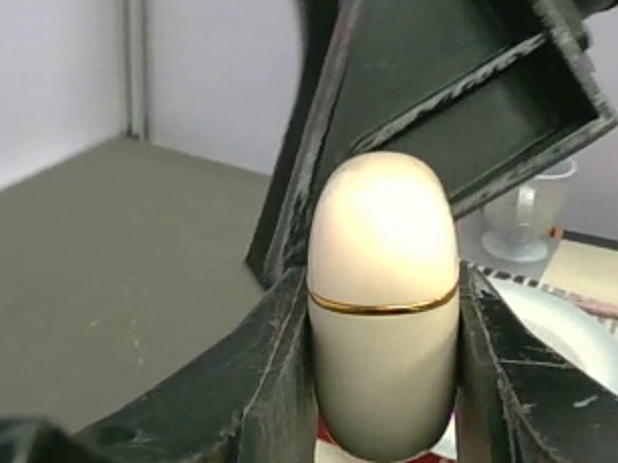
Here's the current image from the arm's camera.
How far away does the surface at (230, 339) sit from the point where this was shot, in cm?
10.9
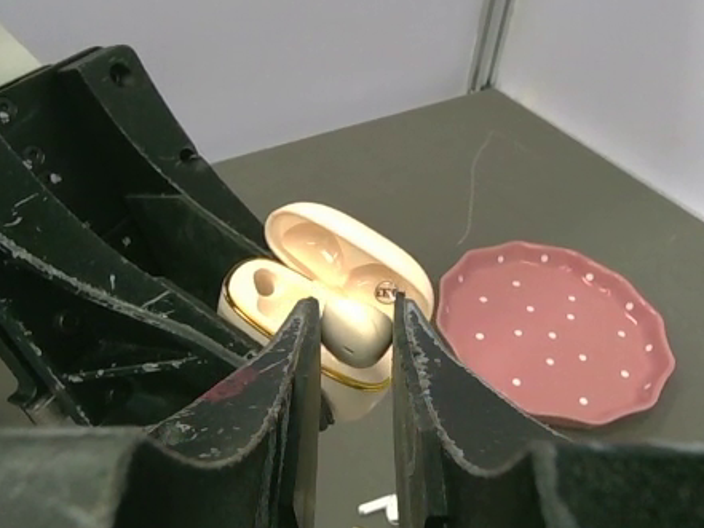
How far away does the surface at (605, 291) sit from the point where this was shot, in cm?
56.5
